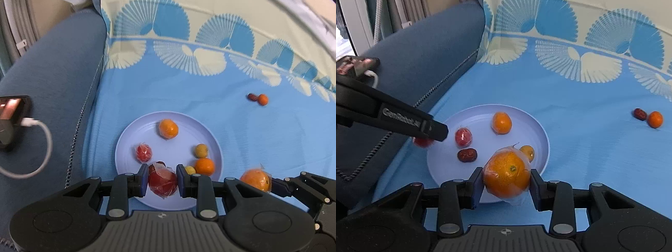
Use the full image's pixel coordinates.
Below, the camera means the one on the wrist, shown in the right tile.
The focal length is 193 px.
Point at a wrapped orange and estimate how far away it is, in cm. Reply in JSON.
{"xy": [506, 177], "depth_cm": 11.8}
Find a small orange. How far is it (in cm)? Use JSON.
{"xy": [655, 119], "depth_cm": 31.9}
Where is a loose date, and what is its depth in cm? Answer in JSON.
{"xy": [640, 114], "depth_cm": 34.5}
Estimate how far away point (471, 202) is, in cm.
9.3
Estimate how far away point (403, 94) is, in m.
0.328
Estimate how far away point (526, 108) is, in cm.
40.1
